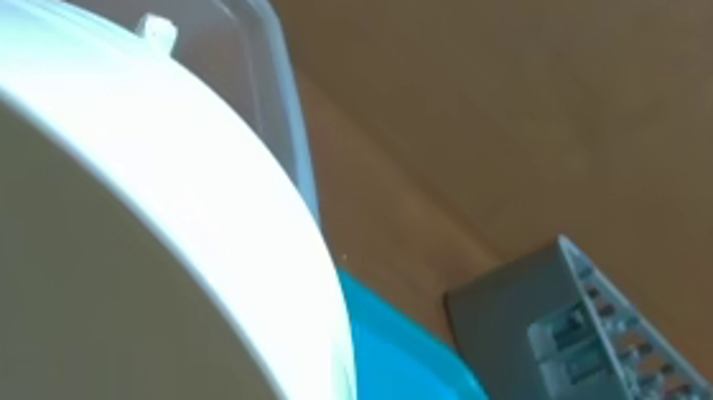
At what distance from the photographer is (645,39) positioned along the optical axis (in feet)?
2.32

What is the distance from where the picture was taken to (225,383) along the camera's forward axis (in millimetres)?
121

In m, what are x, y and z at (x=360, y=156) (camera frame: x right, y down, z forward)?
(0.003, -0.036, 0.677)

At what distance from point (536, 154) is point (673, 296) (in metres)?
0.30

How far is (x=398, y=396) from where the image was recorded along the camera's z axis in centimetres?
48.8

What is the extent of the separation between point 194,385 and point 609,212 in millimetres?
777

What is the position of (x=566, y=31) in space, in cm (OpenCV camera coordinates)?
(17.7, -14.2, 69.1)

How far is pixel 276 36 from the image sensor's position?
357 millimetres

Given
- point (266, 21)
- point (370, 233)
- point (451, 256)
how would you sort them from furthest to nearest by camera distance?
point (451, 256), point (370, 233), point (266, 21)

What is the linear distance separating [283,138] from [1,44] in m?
0.24

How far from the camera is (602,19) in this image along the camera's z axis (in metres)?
0.69

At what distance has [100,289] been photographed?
0.404ft

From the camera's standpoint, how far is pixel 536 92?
0.73 metres

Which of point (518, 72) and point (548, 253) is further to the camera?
point (518, 72)

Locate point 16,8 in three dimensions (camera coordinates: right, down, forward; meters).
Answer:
(-0.038, -0.021, 0.091)

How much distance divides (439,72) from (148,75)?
0.62 metres

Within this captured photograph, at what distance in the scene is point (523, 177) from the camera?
0.80 metres

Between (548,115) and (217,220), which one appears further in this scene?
(548,115)

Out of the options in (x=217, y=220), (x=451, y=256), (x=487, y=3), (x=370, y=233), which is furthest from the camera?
(x=451, y=256)

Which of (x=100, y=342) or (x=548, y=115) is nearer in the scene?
(x=100, y=342)

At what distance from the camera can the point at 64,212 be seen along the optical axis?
116mm

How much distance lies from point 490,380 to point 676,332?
498 mm

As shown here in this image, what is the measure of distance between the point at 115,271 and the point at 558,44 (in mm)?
633
